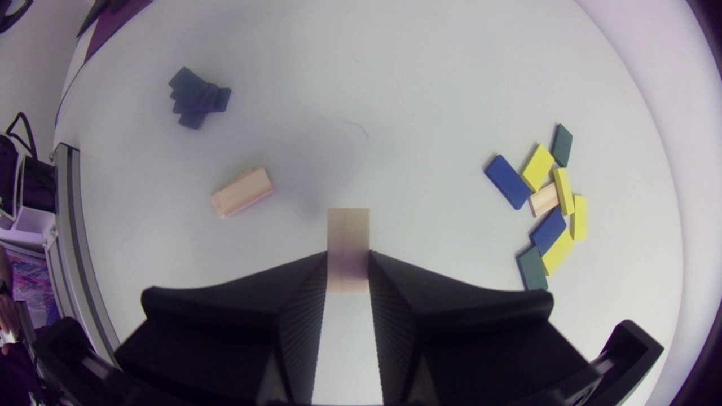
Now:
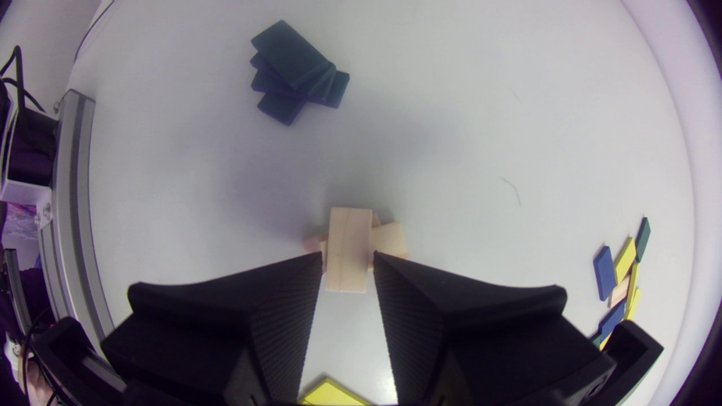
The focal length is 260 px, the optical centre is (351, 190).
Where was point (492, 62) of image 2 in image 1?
[335, 44]
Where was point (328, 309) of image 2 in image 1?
[235, 244]
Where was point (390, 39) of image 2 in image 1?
[257, 56]
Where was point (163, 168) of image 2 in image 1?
[130, 180]
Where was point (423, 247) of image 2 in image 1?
[290, 184]
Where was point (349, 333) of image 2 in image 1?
[252, 261]
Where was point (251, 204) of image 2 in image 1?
[182, 185]
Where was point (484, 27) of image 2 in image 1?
[331, 21]
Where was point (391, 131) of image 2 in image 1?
[258, 115]
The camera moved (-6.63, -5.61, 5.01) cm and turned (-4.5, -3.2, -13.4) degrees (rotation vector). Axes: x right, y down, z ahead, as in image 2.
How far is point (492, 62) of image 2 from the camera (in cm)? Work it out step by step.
Same point in image 1: (335, 44)
Lens distortion: too large to triangulate
Depth by eye ≈ 14.0 cm
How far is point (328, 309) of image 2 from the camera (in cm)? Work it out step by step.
Same point in image 1: (235, 244)
Lens distortion: too large to triangulate
Depth by eye ≈ 12.5 cm
